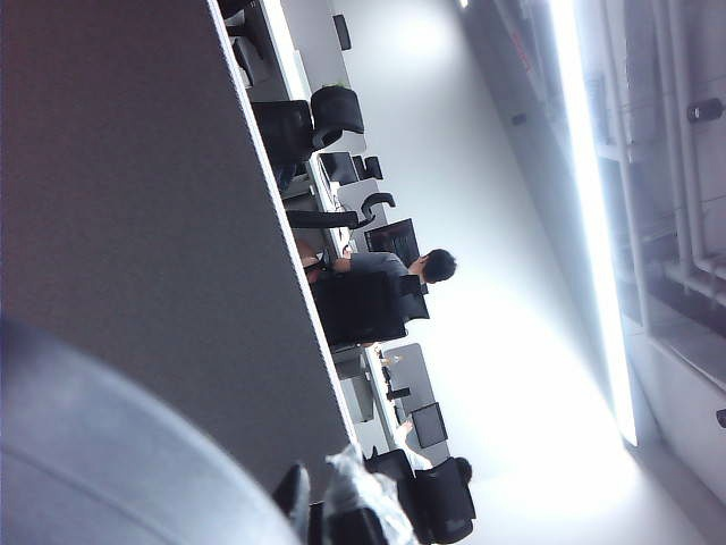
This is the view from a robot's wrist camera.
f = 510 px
Distance of pixel (355, 296) relative to pixel (24, 140) (centimetres)?
approx 272cm
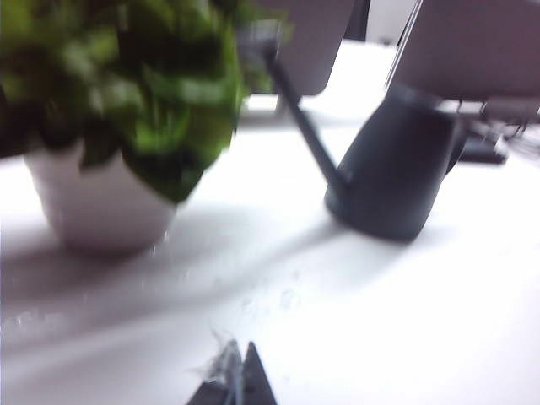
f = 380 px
Distance of pixel (468, 357) relative to pixel (469, 323) (centimetres)?
approx 5cm
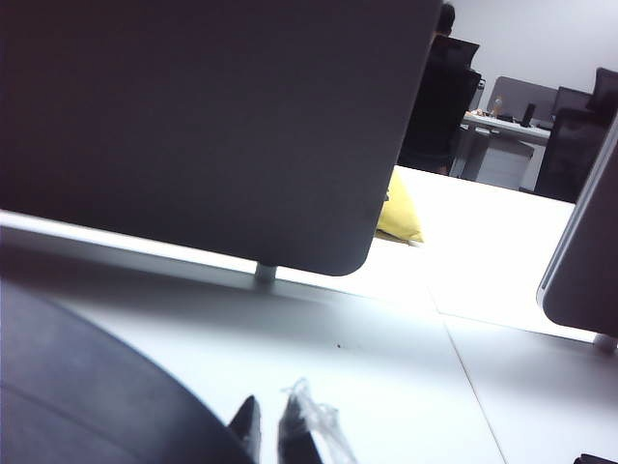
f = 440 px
Distance of pixel (367, 233) relative to pixel (563, 15) (centimetres)?
approx 425cm
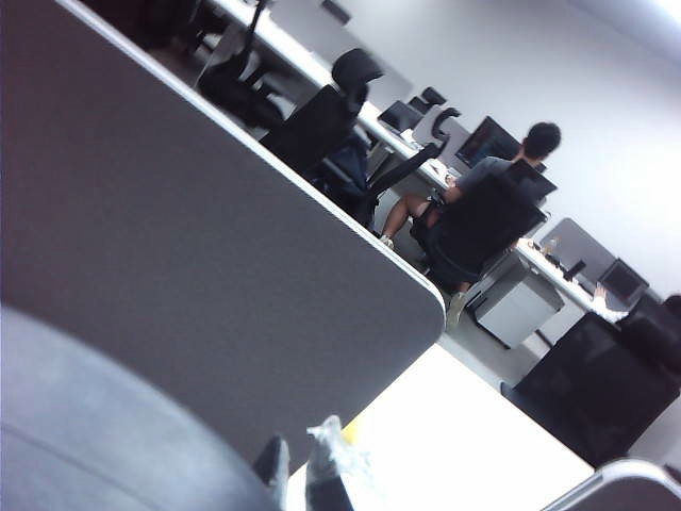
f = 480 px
Distance of pixel (511, 150) relative to pixel (443, 71) (centimetres)?
approx 154cm
